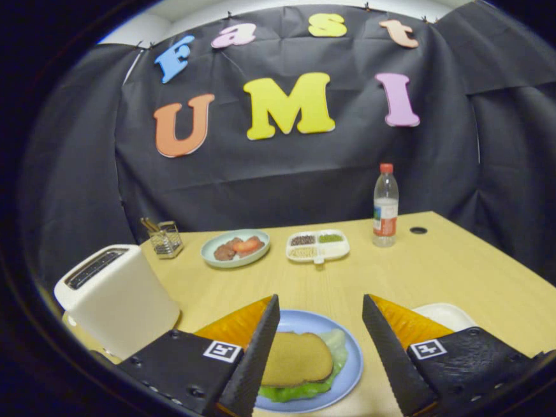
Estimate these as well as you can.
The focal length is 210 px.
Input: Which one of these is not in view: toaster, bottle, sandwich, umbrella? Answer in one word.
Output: Umbrella
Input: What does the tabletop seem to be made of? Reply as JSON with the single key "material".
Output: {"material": "wood"}
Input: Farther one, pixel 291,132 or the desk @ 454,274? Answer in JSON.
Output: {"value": "pixel 291,132"}
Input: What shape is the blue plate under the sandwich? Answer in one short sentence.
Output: The blue plate is round.
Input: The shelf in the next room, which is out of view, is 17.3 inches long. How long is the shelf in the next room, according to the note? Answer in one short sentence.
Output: The shelf is 17.3 inches long.
